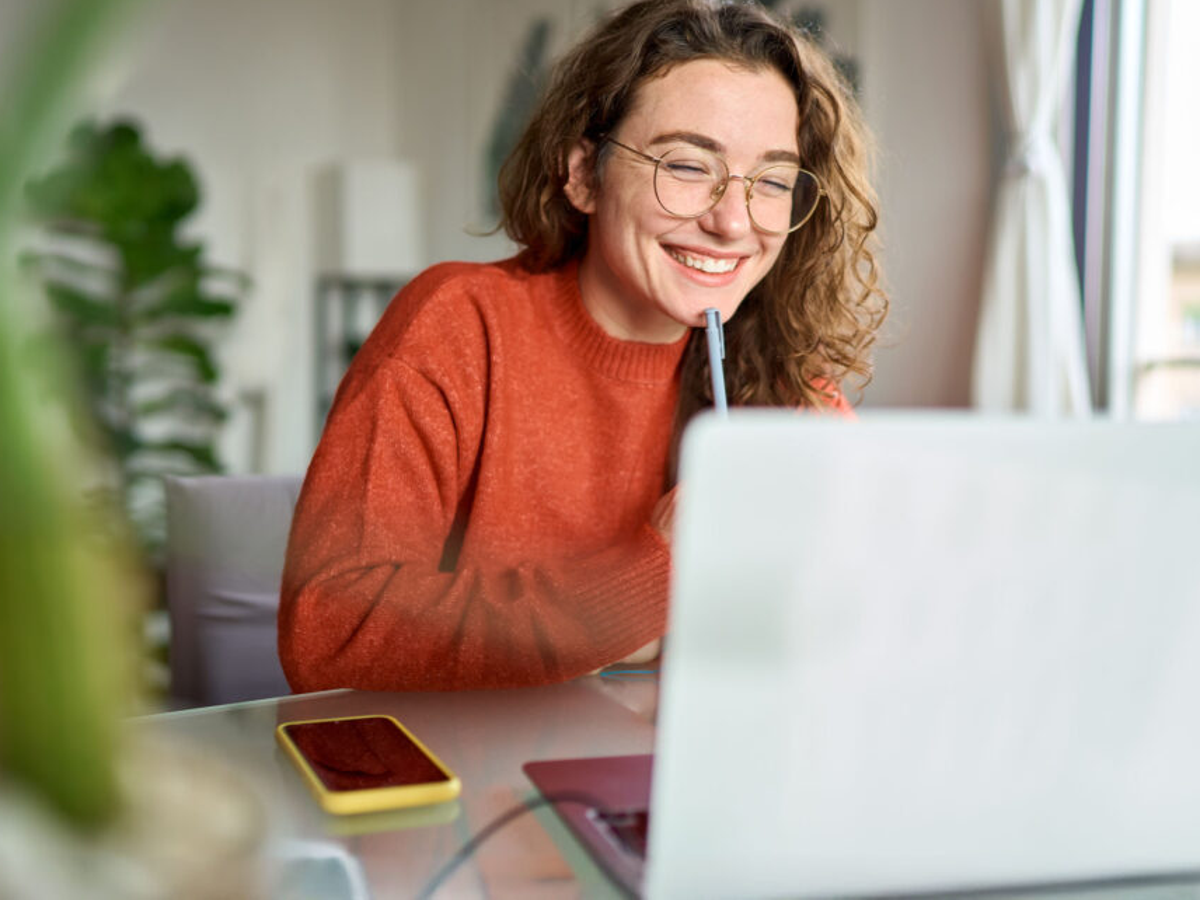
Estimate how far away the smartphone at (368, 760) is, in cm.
79.9
